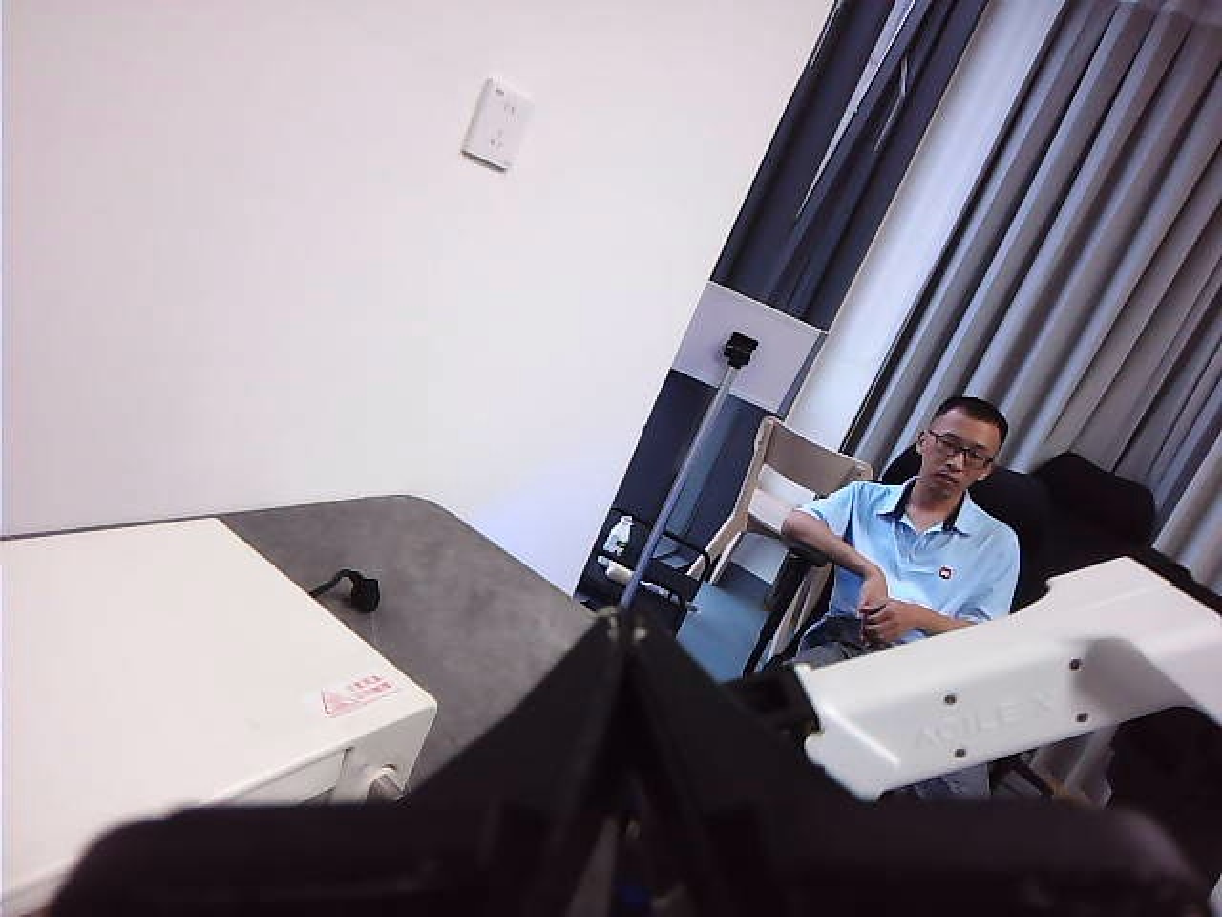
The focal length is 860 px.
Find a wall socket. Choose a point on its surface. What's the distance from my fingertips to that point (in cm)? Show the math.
Where the fingertips would meet: pixel (632, 668), depth ≈ 12.3 cm
Wall socket: pixel (503, 109), depth ≈ 103.1 cm
Forward = object depth - fingertip depth = 103.1 - 12.3 = 90.8 cm
Right of the fingertips ≈ -14.6 cm
Down from the fingertips ≈ -44.5 cm
Distance = √(forward² + right² + down²) = √(90.8² + (-14.6)² + (-44.5)²) = 102.2 cm
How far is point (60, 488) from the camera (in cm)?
78.5
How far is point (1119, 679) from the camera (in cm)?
33.5
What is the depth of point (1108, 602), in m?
0.353
